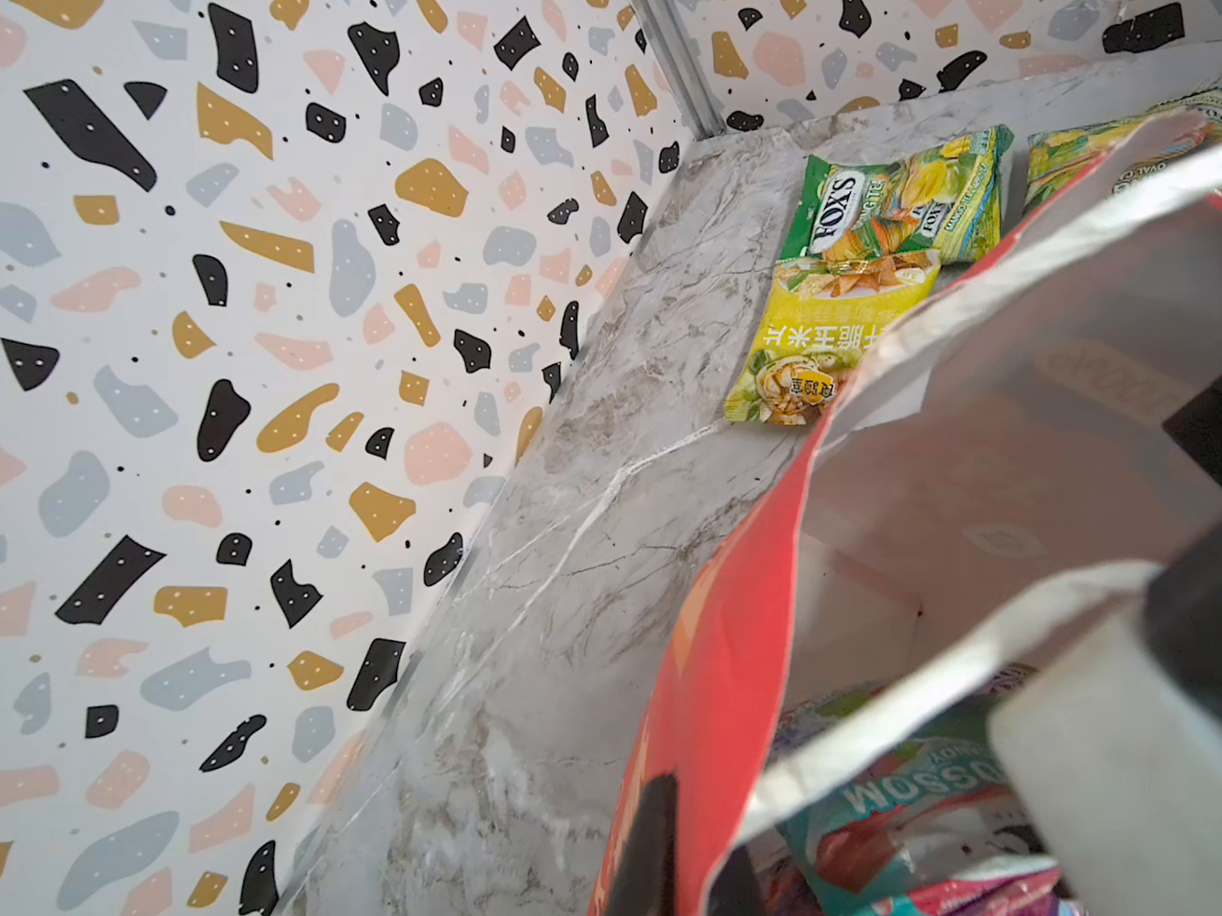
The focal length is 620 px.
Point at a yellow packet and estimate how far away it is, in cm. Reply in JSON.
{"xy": [832, 302], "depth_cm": 44.5}
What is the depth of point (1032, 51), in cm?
58.1
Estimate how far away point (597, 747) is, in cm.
39.8
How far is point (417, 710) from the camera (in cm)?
48.5
